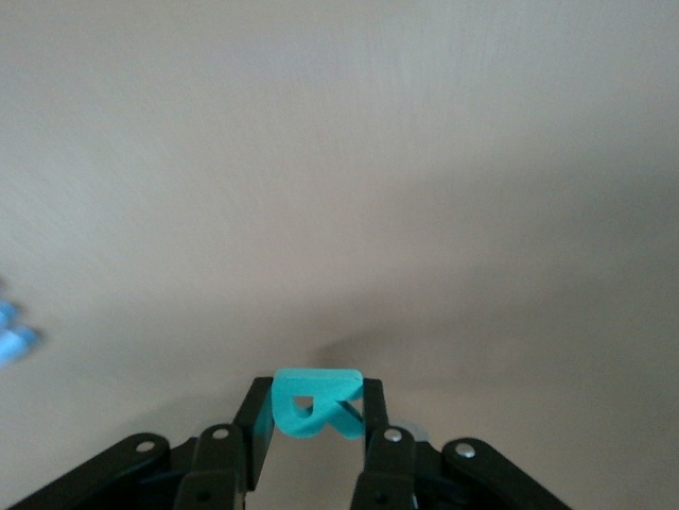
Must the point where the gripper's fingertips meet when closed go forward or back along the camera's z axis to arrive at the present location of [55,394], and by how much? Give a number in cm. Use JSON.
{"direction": "forward", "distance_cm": 1.9}

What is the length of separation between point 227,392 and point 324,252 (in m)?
0.08

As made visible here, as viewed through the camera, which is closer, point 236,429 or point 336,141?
point 236,429

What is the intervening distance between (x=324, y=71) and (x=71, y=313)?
14.8cm

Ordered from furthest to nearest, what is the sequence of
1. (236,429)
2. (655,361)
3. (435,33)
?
(655,361), (435,33), (236,429)

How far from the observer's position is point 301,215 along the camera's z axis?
172 mm

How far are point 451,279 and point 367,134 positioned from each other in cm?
7.1

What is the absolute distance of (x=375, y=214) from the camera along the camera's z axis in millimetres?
173

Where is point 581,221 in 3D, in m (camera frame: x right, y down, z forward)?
(0.102, -0.016, 0.175)

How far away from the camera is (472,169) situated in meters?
0.17

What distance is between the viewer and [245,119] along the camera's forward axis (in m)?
0.17

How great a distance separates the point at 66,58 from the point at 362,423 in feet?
0.59

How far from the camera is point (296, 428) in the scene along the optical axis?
0.14m

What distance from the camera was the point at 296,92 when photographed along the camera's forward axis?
0.539ft

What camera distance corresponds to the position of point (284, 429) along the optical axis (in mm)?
145

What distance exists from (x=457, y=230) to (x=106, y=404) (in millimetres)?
174

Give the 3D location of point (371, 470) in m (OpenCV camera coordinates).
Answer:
(0.007, 0.049, 0.096)

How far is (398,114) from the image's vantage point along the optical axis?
0.17 metres

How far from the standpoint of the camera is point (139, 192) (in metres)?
0.17

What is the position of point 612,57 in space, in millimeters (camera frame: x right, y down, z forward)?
(109, -81, 165)

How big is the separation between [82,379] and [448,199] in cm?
17.9

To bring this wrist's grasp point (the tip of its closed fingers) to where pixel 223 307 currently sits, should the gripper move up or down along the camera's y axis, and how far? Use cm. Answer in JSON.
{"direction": "up", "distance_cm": 4.2}

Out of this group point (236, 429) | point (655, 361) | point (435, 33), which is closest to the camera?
point (236, 429)

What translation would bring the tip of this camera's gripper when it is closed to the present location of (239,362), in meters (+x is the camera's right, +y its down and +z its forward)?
(-0.036, -0.017, 0.018)

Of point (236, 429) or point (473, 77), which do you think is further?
point (473, 77)

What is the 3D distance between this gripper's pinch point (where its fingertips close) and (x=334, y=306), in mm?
45

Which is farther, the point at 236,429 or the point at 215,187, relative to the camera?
the point at 215,187
